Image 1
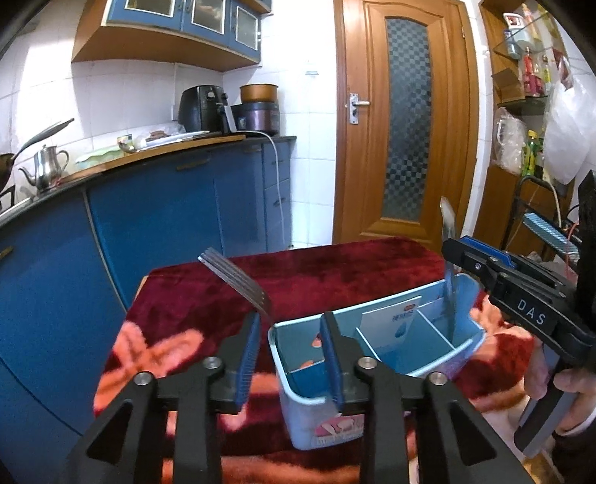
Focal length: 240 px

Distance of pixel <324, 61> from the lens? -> Approximately 1100mm.
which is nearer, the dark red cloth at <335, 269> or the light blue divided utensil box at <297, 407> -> Closer: the light blue divided utensil box
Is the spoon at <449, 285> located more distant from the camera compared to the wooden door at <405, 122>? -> No.
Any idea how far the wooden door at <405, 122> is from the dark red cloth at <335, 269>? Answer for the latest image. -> Just about 1139mm.
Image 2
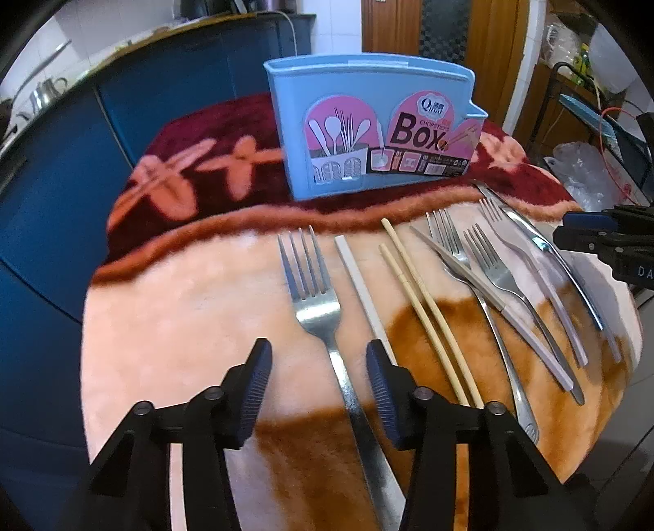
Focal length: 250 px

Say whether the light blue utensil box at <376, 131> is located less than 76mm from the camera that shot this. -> No.
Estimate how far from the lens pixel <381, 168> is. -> Pixel <381, 168> sits about 182mm away.
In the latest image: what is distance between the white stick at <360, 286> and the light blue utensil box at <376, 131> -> Around 109mm, point to point.
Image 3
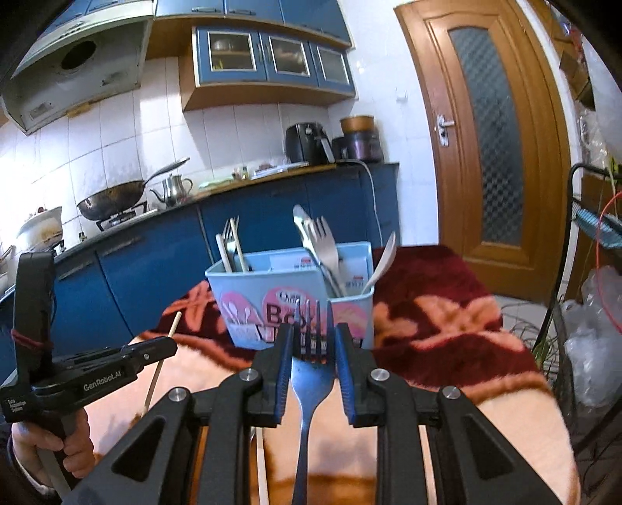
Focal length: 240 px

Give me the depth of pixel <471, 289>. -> Approximately 303mm.
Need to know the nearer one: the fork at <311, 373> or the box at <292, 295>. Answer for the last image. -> Going with the fork.
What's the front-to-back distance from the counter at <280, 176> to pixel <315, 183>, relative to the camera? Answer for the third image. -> I'd say 167mm.
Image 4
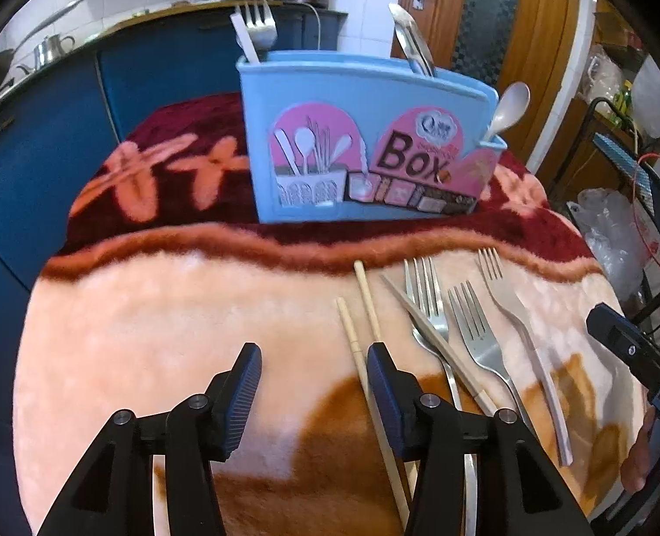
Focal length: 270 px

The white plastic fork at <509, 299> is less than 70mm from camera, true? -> No.
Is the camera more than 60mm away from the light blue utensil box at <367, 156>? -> Yes.
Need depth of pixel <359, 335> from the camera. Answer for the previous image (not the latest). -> It's roughly 248mm from the lens.
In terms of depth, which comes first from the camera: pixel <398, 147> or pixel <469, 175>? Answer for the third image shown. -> Pixel <469, 175> is nearer the lens.
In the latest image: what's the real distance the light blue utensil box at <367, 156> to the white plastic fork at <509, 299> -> About 134mm.
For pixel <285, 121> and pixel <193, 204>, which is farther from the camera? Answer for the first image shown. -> I'd go with pixel <285, 121>.
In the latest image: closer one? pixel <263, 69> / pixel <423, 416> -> Pixel <423, 416> is closer to the camera.
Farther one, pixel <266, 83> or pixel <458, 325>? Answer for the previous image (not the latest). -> Pixel <266, 83> is farther.
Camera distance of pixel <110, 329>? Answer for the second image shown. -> Depth: 140mm.
